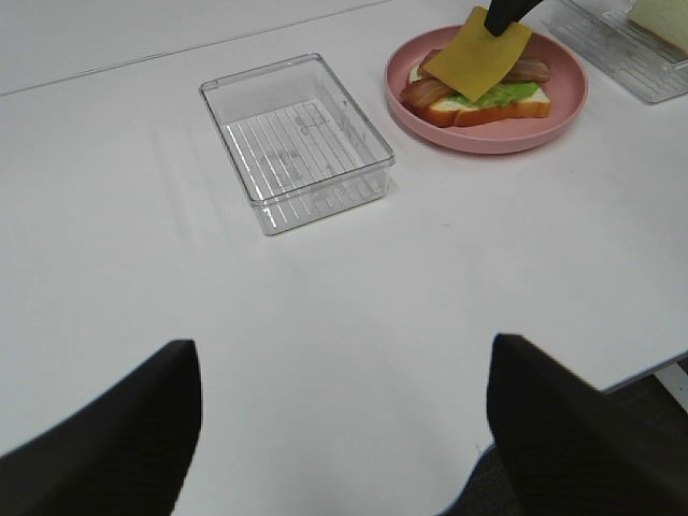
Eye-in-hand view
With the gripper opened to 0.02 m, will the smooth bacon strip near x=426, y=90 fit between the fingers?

No.

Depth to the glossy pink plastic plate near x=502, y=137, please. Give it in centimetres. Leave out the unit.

53.8

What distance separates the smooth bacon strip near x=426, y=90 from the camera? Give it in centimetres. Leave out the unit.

55.2

